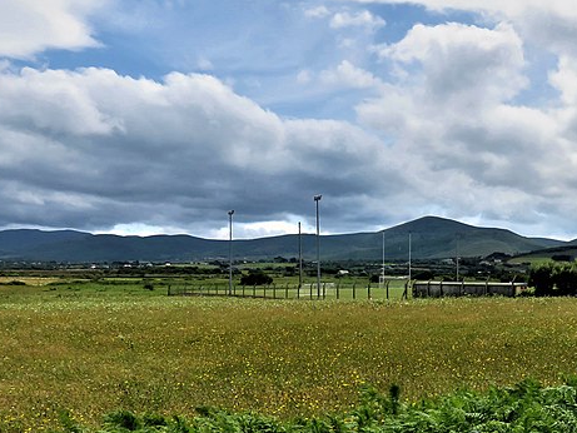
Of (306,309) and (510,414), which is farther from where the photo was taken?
(306,309)

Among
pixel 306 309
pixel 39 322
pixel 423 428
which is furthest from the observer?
pixel 306 309

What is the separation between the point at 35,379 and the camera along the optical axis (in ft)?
50.5

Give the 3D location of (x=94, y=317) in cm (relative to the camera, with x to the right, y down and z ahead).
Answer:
(-1043, 558, 3361)

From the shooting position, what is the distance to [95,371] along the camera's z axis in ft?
54.2

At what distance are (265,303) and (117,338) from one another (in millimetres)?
27359

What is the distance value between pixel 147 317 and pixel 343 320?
38.1ft

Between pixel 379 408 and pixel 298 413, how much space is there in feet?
7.76

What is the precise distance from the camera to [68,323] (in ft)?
97.2

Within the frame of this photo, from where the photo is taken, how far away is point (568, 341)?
19024mm

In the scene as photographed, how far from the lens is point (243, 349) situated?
1975 cm

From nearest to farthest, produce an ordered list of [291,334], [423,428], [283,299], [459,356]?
[423,428], [459,356], [291,334], [283,299]

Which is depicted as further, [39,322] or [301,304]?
[301,304]

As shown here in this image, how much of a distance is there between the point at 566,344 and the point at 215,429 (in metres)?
15.0

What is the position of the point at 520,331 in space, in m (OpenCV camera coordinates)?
(9.05, 4.48, 22.10)

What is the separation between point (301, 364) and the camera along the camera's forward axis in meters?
16.3

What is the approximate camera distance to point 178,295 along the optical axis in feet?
241

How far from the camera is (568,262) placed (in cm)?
5931

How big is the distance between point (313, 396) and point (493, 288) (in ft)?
179

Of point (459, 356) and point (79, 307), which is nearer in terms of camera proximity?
point (459, 356)

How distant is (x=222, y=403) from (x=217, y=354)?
22.6 feet

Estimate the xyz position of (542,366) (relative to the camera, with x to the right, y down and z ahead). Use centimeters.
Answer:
(670, 395, 1476)

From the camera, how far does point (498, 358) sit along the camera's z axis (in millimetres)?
16117
